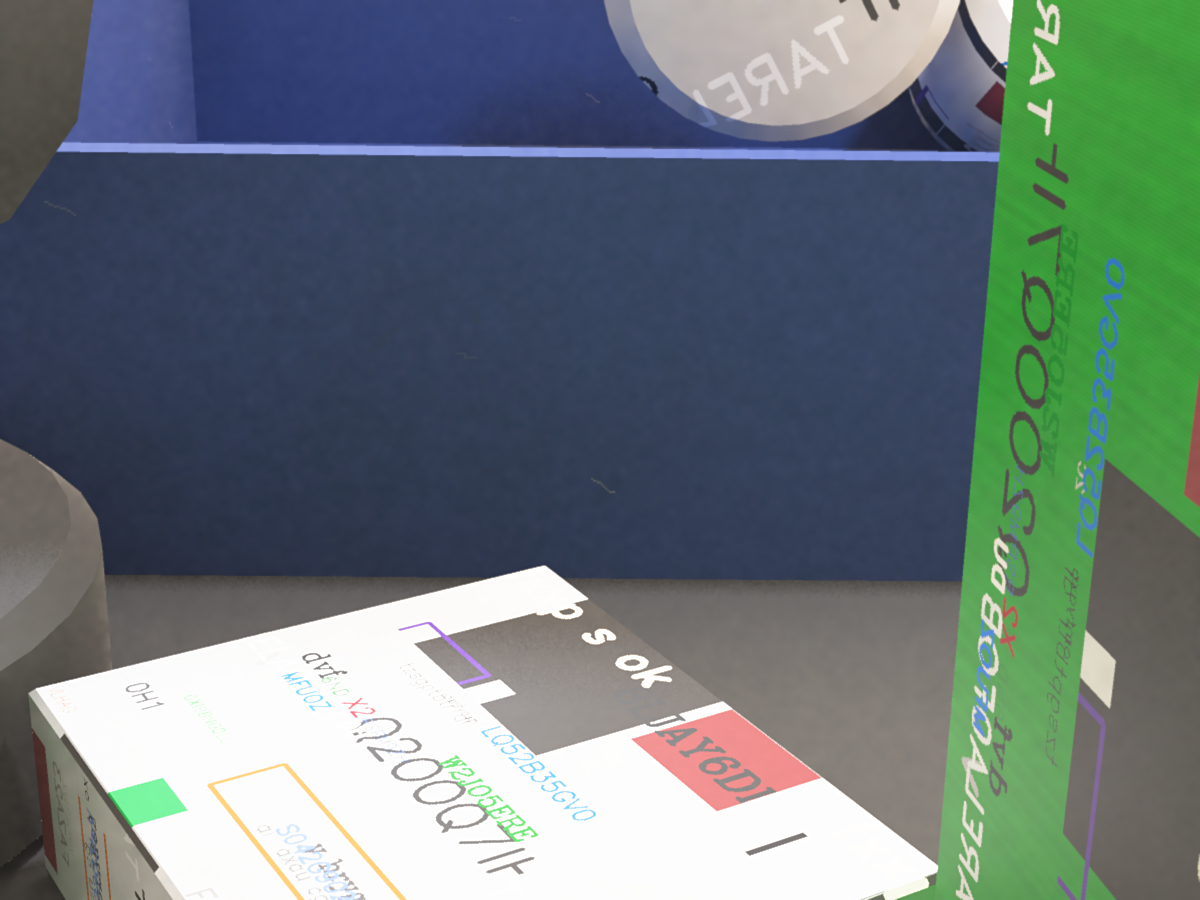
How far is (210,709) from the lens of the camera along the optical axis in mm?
265

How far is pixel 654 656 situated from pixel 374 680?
37 mm

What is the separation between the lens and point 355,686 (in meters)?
0.271

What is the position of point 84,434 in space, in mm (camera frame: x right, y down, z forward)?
(-87, -3, 355)

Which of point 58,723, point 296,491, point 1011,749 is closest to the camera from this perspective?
point 1011,749

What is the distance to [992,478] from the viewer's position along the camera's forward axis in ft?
0.640

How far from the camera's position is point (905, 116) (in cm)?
63.5

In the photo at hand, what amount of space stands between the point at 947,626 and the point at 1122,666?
180mm

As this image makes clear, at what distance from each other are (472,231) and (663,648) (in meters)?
0.075

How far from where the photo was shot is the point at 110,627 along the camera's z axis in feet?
1.138

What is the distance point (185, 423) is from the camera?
1.164 ft

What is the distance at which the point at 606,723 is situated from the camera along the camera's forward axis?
10.36 inches

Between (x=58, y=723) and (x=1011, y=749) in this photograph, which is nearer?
(x=1011, y=749)

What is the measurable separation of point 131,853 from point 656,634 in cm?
12.5

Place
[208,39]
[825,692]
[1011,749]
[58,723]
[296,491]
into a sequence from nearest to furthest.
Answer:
[1011,749] < [58,723] < [825,692] < [296,491] < [208,39]

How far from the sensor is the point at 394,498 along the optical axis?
36.0cm

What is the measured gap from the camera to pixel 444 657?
10.97 inches

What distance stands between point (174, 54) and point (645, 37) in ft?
0.570

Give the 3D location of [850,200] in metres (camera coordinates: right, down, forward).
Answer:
(0.041, -0.040, 0.341)

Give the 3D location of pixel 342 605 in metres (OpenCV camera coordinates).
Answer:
(-0.043, 0.026, 0.355)

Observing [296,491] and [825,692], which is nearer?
[825,692]

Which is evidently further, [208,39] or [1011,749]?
[208,39]

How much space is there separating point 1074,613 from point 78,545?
163 millimetres
